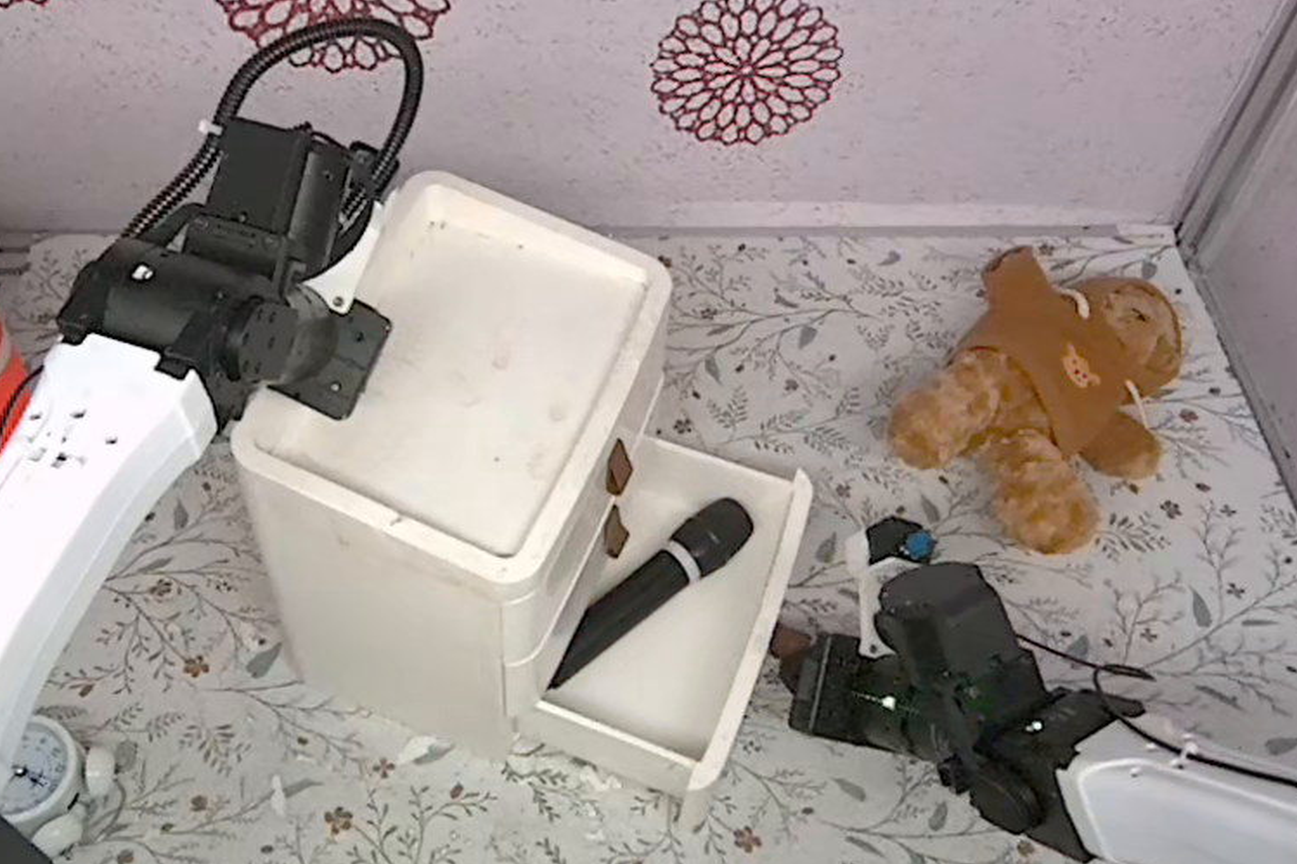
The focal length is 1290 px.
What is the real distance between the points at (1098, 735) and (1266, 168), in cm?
75.0
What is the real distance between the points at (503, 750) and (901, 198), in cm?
67.9
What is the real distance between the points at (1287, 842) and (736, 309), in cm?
71.9
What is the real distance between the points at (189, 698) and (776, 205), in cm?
71.4
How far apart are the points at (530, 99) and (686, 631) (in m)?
0.49
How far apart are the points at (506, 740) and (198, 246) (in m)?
0.47
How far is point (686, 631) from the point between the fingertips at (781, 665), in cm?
8.9
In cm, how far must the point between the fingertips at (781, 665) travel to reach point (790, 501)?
12.3
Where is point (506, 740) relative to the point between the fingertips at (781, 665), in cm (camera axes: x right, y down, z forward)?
-19.6, 5.2, -0.3
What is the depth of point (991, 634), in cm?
70.5
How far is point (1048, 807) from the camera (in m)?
0.65
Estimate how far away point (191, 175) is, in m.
0.61
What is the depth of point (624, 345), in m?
0.84
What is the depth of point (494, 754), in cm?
91.2
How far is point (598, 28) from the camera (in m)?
1.12
